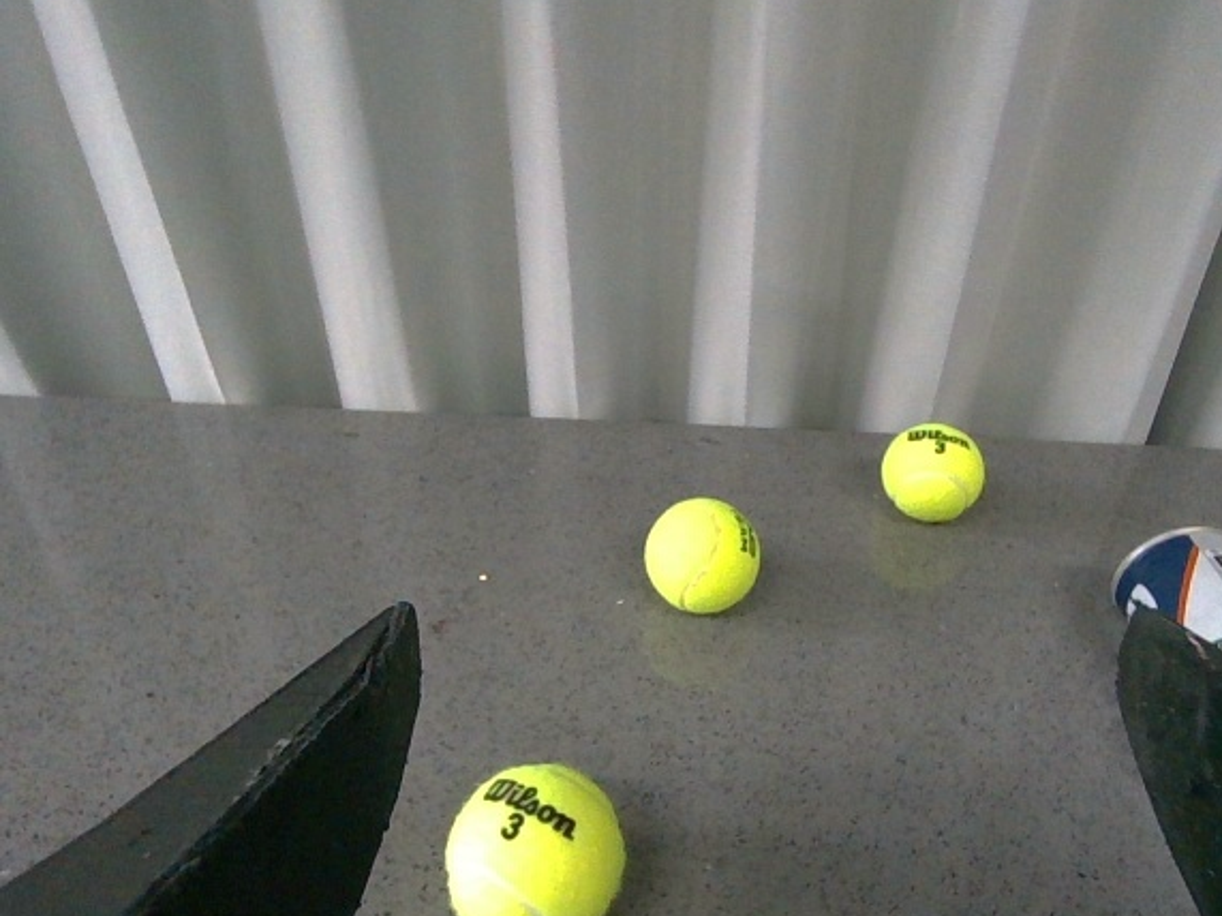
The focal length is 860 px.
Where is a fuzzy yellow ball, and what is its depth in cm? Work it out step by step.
Position in the image: (536, 844)
Endpoints: (446, 860), (623, 860)
Size in pixels = 623 − 446 = 177 px
Actual size ≈ 6.5 cm
Depth = focal length × actual size / size in pixels = 860 × 6.5 / 177 = 31.6 cm
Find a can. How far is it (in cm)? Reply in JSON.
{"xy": [1195, 576], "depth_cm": 43.0}
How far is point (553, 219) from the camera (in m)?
0.605
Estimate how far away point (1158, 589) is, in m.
0.444
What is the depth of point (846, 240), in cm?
64.0
